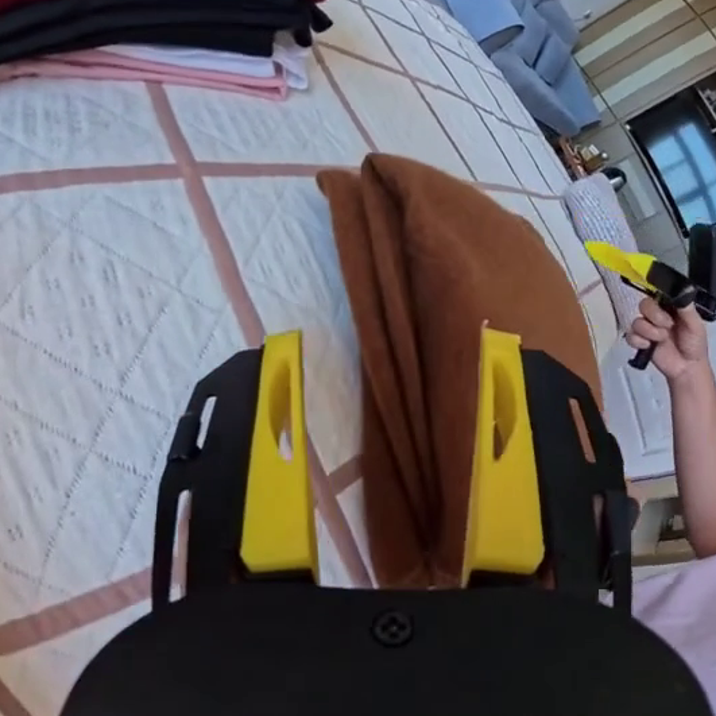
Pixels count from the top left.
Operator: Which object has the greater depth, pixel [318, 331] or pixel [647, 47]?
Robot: pixel [647, 47]
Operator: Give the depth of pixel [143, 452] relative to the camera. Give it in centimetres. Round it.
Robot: around 14 centimetres
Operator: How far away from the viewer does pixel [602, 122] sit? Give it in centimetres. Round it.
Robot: around 263 centimetres
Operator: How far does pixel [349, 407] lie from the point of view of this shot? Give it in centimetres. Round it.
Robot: around 22 centimetres
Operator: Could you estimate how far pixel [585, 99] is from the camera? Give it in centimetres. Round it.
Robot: around 245 centimetres
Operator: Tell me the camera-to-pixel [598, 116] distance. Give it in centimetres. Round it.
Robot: around 251 centimetres
